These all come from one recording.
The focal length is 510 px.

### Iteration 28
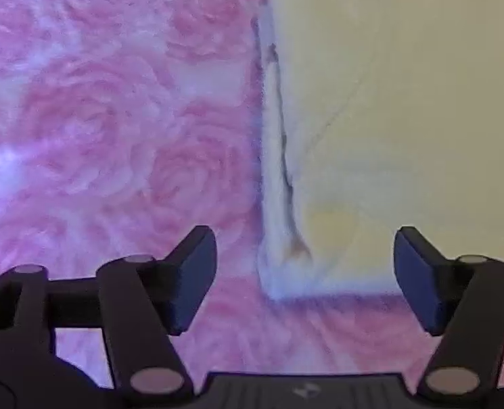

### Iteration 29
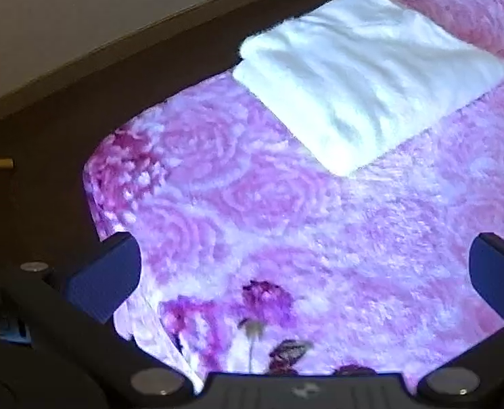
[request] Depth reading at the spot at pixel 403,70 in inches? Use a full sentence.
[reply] The camera depth at the spot at pixel 403,70 is 23.5 inches.
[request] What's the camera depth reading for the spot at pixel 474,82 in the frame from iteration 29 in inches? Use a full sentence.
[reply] The z-distance from the camera to the spot at pixel 474,82 in the frame from iteration 29 is 24.3 inches.
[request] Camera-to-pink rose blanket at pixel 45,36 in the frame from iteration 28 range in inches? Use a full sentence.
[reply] The distance from the camera to the pink rose blanket at pixel 45,36 in the frame from iteration 28 is 15.5 inches.
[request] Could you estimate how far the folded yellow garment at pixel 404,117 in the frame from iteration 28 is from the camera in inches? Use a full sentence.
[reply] The distance from the camera to the folded yellow garment at pixel 404,117 in the frame from iteration 28 comes out to 14.5 inches.
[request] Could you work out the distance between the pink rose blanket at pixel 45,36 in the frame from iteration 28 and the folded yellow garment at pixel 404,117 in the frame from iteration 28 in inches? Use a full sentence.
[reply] The distance separating the pink rose blanket at pixel 45,36 in the frame from iteration 28 and the folded yellow garment at pixel 404,117 in the frame from iteration 28 is roughly 12.1 inches.
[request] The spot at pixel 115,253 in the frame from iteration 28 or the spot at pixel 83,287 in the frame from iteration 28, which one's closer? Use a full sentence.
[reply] In the depth comparison of the spot at pixel 83,287 in the frame from iteration 28 and the spot at pixel 115,253 in the frame from iteration 28, the closer one is the spot at pixel 83,287 in the frame from iteration 28.
